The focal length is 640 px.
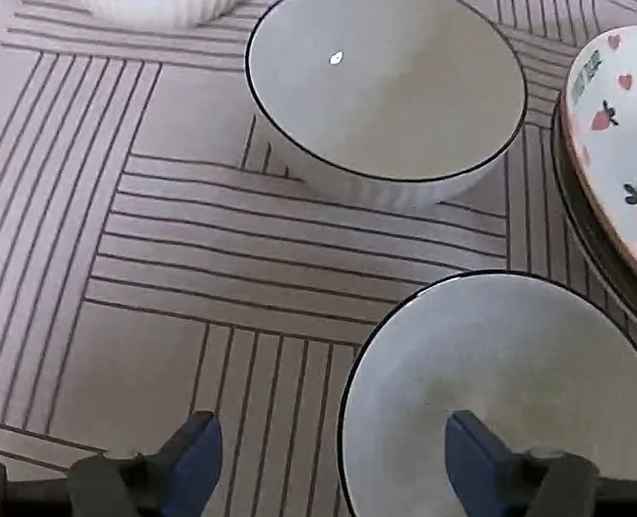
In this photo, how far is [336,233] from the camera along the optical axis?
283 mm

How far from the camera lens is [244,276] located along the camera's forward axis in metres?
0.270

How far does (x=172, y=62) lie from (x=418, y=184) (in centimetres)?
16.7

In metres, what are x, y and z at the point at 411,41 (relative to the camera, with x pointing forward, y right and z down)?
(0.292, 0.044, -0.104)

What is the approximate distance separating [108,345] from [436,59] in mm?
197

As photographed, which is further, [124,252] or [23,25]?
[23,25]

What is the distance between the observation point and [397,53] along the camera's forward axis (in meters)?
0.294

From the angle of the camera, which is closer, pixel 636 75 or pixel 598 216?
pixel 598 216

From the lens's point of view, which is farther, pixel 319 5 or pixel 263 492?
pixel 319 5

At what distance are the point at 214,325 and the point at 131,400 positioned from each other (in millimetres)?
46

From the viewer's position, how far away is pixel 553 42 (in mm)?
360

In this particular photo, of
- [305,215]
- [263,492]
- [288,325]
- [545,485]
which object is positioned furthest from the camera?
[305,215]

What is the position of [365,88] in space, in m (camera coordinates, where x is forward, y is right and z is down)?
(0.294, 0.022, -0.080)

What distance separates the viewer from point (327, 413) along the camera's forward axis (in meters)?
0.246

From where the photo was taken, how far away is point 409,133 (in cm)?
29.6

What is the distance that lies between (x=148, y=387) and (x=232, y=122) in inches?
5.32

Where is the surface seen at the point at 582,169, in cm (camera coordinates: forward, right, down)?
(24.9, 10.9, -3.7)

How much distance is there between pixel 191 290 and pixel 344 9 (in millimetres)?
146

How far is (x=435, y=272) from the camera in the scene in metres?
0.278

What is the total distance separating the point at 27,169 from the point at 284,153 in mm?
132

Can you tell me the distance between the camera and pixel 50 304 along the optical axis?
255 millimetres

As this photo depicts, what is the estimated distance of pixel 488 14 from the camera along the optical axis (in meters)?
0.361

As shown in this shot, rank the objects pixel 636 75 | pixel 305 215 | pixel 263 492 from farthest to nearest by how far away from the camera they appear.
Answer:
pixel 636 75, pixel 305 215, pixel 263 492
